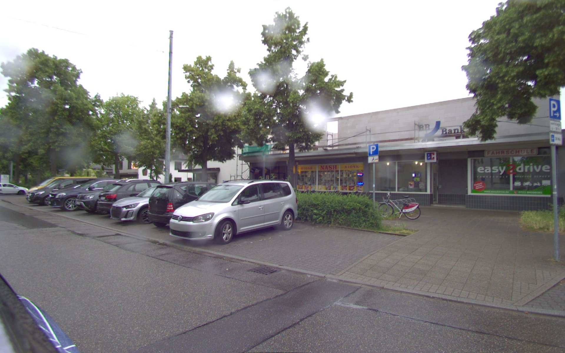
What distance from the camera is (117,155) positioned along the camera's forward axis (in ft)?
115

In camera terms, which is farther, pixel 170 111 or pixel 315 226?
pixel 170 111

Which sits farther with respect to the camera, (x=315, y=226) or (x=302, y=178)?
(x=302, y=178)

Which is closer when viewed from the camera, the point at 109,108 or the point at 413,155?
the point at 413,155

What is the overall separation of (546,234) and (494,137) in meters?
5.32

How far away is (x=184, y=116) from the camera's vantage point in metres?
20.3

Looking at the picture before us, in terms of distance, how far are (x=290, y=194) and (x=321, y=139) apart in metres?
6.89

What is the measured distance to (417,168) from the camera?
2217 cm

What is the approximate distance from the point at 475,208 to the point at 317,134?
9926 mm

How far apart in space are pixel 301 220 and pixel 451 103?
12.6m

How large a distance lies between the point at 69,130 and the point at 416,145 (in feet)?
94.8

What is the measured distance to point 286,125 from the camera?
66.2ft

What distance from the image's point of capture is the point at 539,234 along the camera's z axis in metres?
8.66

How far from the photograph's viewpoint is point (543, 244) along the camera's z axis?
730 centimetres

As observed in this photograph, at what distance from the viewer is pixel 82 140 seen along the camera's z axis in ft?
90.8

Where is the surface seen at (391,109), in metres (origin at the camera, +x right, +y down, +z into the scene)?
(7.60, -4.29, 19.64)

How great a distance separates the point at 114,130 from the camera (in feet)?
108

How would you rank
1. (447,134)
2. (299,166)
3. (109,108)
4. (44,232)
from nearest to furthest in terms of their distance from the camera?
(44,232), (447,134), (299,166), (109,108)

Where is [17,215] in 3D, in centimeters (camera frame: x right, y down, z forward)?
(-1266, 189, 1425)

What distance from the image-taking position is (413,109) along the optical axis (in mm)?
18809

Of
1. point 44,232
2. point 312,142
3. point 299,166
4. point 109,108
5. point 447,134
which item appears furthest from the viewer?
point 109,108

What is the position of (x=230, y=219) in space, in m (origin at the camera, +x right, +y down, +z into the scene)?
(-1.26, 1.12, 7.81)

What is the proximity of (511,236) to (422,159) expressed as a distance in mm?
11116
